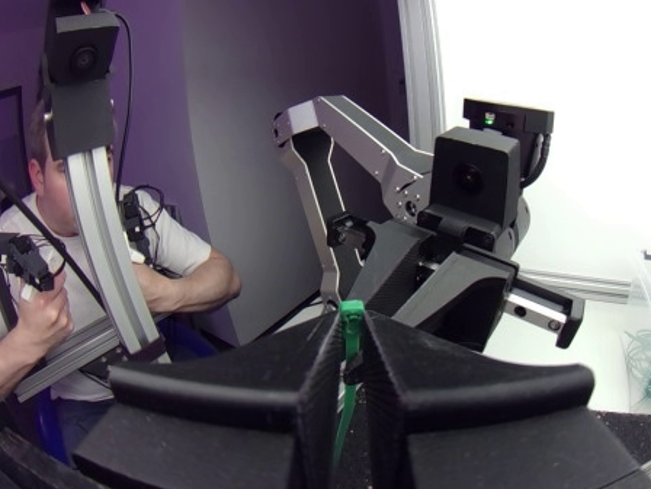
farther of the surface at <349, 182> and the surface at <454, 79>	the surface at <349, 182>
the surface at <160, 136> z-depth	5 ft
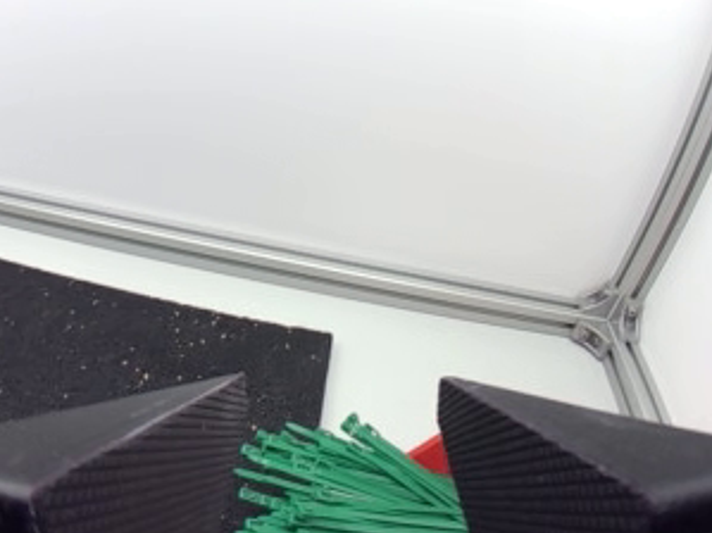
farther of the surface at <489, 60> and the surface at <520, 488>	the surface at <489, 60>
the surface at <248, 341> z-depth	2 ft
